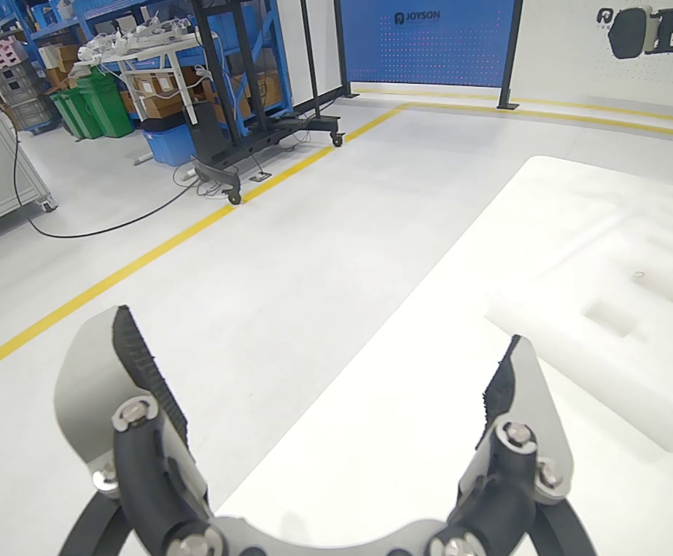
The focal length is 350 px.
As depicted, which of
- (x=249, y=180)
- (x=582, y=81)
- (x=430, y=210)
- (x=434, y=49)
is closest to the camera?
(x=430, y=210)

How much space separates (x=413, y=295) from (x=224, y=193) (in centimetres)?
199.7

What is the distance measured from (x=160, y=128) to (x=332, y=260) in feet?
6.281

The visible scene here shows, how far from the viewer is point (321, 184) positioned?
2.138 m

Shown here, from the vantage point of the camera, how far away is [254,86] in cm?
238.2

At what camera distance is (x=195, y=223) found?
1925 mm

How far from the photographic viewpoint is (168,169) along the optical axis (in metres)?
2.652

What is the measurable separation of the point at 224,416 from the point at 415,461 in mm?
855

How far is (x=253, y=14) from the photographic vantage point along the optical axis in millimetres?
2551

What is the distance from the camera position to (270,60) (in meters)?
2.881

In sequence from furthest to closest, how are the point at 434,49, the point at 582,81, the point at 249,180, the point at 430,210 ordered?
the point at 434,49 > the point at 582,81 > the point at 249,180 > the point at 430,210

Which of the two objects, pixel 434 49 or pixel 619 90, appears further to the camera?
pixel 434 49

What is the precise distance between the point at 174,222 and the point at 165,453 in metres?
2.107

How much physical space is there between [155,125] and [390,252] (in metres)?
2.155

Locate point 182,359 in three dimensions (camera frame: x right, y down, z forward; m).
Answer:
(-0.532, 0.278, 1.165)

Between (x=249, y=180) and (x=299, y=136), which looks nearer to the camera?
(x=249, y=180)

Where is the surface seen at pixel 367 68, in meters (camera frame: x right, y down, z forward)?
(0.291, -1.948, 3.442)

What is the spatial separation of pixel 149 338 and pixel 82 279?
66.2 centimetres

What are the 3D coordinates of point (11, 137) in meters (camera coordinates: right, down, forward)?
(-1.956, -0.859, 2.036)

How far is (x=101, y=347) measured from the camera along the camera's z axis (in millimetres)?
88

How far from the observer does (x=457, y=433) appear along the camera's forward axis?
0.936 feet

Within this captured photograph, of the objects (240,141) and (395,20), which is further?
(395,20)

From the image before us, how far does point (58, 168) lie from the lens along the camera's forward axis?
3.065 meters
